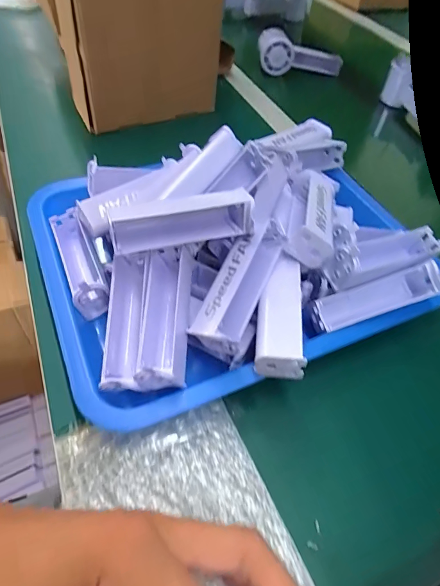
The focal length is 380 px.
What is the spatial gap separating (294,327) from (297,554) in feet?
0.44

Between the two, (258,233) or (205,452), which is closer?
(205,452)

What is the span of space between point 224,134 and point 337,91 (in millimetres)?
1232

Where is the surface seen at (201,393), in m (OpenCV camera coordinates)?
(-0.012, 0.066, 0.252)

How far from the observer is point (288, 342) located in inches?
9.88

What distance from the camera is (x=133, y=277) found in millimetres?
299

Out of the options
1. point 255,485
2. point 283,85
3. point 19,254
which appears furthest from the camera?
point 19,254

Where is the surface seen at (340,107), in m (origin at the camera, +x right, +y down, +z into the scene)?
(0.431, -0.666, 1.377)

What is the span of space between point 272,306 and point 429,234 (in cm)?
16.7

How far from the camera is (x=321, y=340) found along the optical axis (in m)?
0.29

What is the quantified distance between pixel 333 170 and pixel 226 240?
0.19 metres

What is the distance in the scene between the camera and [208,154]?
0.31 metres

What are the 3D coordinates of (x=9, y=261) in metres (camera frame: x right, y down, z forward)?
(-0.469, -0.069, 0.856)

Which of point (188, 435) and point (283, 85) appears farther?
point (283, 85)

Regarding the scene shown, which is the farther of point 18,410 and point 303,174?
point 18,410

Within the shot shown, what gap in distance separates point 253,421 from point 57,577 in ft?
0.52

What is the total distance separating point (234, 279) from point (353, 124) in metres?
1.38

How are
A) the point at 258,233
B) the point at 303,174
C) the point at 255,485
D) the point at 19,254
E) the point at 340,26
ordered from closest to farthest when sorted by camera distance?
the point at 255,485 → the point at 258,233 → the point at 303,174 → the point at 19,254 → the point at 340,26

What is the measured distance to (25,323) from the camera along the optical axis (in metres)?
0.73

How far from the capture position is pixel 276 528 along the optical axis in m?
0.23

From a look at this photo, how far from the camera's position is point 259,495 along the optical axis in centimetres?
24.5

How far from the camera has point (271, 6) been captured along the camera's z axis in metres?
0.89

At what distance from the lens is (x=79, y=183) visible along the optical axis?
1.229ft
